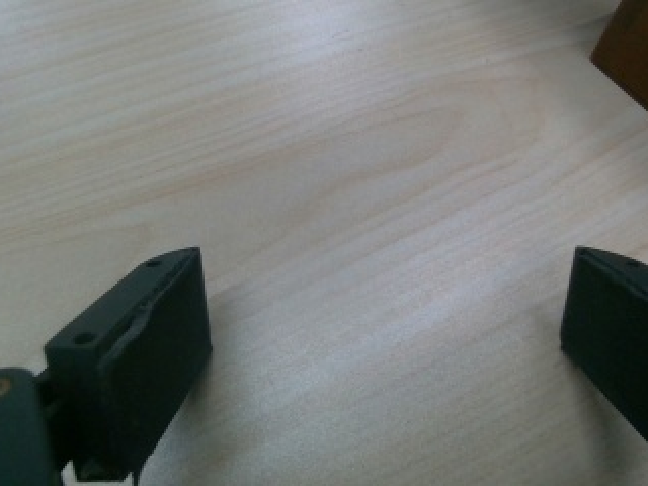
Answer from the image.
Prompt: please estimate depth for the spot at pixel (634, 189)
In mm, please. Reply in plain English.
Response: In this image, the depth of the spot at pixel (634, 189) is roughly 119 millimetres.

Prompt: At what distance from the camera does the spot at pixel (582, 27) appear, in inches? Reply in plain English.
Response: The range from the camera to the spot at pixel (582, 27) is 6.0 inches.

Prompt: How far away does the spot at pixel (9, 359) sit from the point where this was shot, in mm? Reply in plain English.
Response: In camera coordinates, the spot at pixel (9, 359) has a depth of 103 millimetres.

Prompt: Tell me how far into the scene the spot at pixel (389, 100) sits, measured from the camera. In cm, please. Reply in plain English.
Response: The spot at pixel (389, 100) has a depth from the camera of 13.8 centimetres.

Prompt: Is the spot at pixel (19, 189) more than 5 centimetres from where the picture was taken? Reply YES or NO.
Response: YES

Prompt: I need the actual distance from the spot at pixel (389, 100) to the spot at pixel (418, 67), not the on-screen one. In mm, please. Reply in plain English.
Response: The distance from the spot at pixel (389, 100) to the spot at pixel (418, 67) is 18 millimetres.

